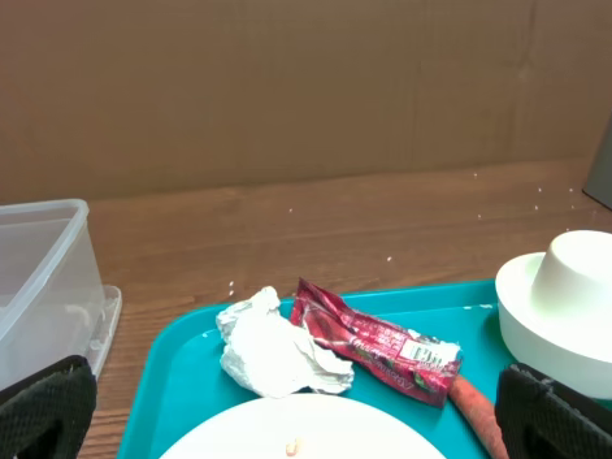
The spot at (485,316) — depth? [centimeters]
Roughly 34.8 cm
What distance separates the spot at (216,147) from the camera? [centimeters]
Roughly 58.5 cm
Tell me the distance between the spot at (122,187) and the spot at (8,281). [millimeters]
Roughly 252 mm
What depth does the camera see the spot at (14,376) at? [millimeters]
Roughly 228 mm
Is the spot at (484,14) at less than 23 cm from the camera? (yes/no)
No
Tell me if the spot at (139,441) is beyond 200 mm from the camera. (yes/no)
Yes
